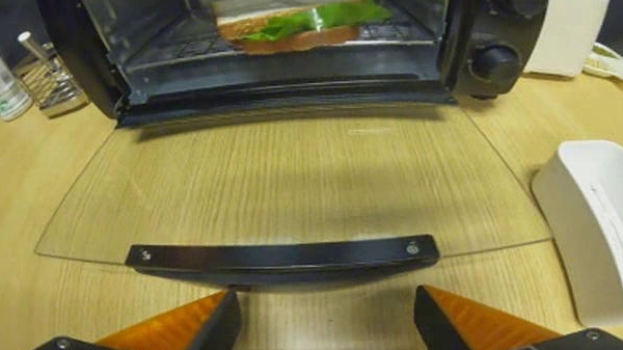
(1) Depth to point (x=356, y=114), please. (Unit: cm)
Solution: Approx. 28.1cm
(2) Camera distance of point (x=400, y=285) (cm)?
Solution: Approx. 17.7cm
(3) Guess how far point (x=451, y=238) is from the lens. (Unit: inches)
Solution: Approx. 7.6in
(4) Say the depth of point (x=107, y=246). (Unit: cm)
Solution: Approx. 21.6cm
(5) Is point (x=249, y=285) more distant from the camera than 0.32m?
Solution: Nope
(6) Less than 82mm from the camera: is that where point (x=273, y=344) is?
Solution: Nope
